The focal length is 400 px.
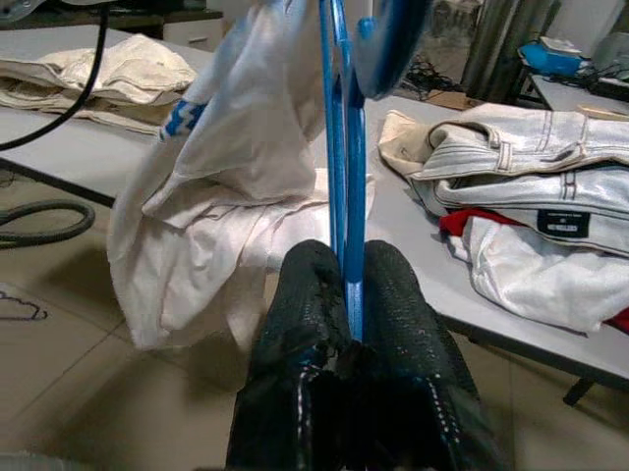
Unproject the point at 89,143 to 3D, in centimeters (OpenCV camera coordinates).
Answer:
(-29.1, -11.8, 52.1)

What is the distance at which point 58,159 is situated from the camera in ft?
1.559

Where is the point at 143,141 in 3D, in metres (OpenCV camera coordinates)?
(-0.229, -0.126, 0.543)

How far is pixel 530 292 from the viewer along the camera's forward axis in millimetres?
342

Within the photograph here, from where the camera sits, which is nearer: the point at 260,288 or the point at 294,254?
the point at 294,254

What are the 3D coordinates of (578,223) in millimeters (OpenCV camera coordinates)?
(228, -9, 339)

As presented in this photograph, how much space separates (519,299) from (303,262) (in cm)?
32.5

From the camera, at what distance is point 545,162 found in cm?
38.1

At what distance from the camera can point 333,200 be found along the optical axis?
9.6 cm

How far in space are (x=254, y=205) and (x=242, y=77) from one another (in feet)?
0.500

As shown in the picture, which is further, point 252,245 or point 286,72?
point 252,245

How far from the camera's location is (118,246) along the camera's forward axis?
0.404m

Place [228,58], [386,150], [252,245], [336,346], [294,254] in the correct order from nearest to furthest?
[336,346] < [294,254] < [228,58] < [252,245] < [386,150]

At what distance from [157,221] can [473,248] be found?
12.28 inches

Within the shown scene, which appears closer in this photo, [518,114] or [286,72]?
[286,72]

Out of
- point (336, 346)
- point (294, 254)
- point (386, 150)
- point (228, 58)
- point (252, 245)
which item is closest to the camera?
point (336, 346)

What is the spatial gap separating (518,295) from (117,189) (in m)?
0.408

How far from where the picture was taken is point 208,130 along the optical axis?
303 mm

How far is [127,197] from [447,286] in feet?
1.018

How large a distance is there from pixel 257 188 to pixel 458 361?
329 millimetres

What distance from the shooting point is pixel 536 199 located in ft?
1.166

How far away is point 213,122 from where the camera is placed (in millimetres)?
298

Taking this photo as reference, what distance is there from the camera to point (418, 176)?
0.483 m
